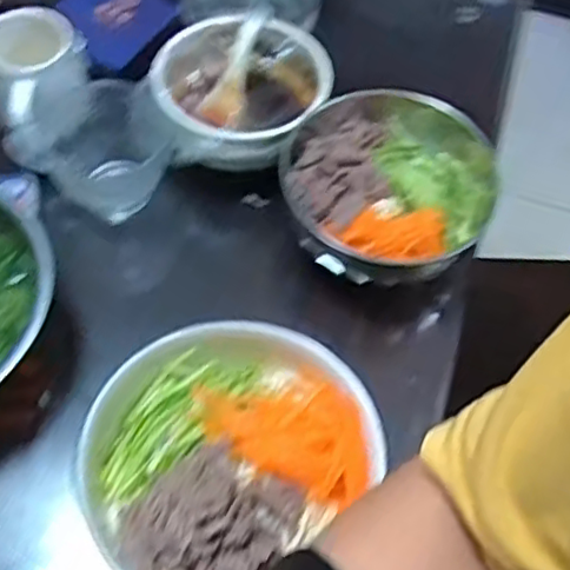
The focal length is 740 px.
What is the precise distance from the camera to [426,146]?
661mm

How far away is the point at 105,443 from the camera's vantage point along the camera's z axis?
49.9cm

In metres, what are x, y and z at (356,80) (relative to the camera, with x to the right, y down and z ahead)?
(0.124, -0.358, 1.315)

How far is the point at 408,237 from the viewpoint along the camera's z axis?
58.7 cm

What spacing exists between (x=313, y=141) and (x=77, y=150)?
0.699 ft

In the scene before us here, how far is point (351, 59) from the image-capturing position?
48.50 inches

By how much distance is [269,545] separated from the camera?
1.489ft

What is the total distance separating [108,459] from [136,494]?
0.03m

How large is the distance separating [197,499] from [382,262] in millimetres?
230

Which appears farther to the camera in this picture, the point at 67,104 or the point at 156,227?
the point at 156,227

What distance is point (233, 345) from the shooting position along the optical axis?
0.51m

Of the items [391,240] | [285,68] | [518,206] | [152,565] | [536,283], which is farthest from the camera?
[518,206]

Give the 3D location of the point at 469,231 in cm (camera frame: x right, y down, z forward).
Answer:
(15.4, -4.5, 62.7)

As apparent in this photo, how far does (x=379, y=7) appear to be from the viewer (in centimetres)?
104.0

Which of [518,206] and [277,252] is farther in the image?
[518,206]

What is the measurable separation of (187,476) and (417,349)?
0.24 m

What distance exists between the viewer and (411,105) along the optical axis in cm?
66.3

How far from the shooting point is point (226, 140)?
63.1cm

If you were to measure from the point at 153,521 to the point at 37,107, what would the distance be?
15.43 inches

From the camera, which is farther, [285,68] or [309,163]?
[285,68]

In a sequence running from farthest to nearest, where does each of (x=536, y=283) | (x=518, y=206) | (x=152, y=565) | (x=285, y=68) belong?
(x=518, y=206) > (x=536, y=283) > (x=285, y=68) > (x=152, y=565)

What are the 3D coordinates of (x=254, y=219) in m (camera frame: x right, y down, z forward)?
(-0.031, -0.067, 0.761)

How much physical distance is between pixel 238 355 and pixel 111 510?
0.13 meters
